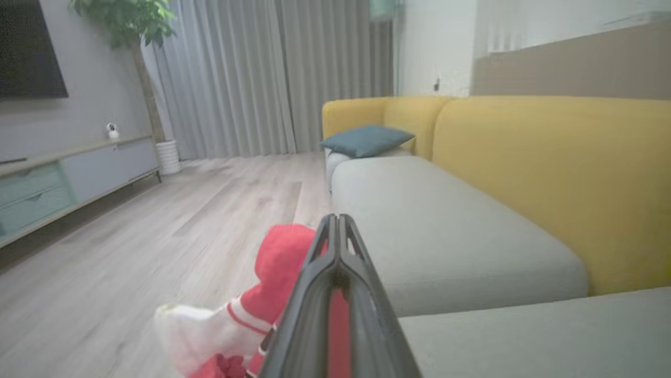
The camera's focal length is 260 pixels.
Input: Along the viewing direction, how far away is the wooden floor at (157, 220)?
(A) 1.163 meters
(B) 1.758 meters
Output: B
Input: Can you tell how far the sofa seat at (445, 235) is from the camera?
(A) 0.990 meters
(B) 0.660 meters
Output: B
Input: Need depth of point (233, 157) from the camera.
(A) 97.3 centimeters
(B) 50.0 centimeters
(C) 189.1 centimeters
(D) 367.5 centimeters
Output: D
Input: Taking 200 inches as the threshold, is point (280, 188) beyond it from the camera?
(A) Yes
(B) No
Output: B
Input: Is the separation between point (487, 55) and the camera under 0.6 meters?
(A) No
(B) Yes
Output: A
